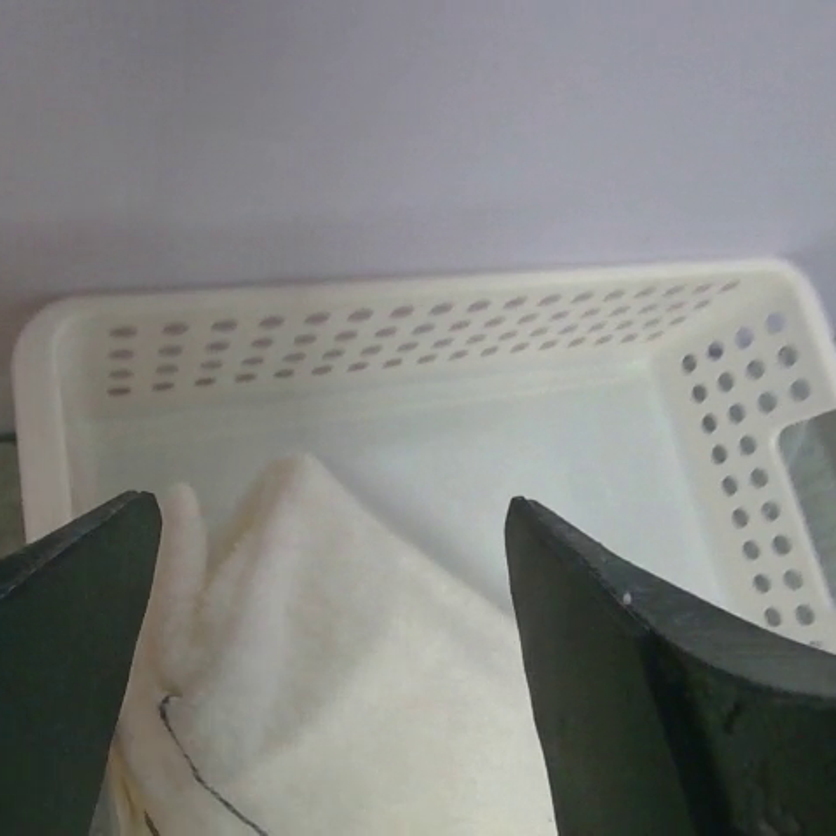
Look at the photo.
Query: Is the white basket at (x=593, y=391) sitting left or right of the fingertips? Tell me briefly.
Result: Easy: right.
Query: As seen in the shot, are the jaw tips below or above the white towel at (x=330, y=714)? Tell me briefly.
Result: The jaw tips appear above the white towel at (x=330, y=714) in the shot.
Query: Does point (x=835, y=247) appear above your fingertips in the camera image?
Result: Yes.
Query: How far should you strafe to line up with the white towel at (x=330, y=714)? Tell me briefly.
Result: About 0.4 cm to the left, I think.
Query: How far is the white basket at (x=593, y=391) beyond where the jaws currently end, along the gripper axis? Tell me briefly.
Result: Approximately 15.1 cm.
